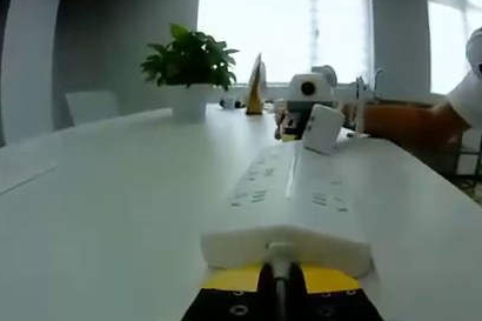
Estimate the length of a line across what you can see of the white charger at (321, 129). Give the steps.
Actual size ≈ 4.6 cm
Edge pixels: (307, 124), (337, 135)
Size in the image = sqrt((337 - 307)^2 + (135 - 124)^2) = 32 px
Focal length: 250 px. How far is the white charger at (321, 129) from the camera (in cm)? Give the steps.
Distance from the camera = focal length * actual size / size in the image = 250 * 4.6 / 32 = 35.9 cm
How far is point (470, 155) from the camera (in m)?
2.192
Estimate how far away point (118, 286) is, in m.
0.104
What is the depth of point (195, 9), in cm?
216.6
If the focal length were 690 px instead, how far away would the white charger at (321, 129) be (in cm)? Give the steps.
Distance from the camera = focal length * actual size / size in the image = 690 * 4.6 / 32 = 99.2 cm
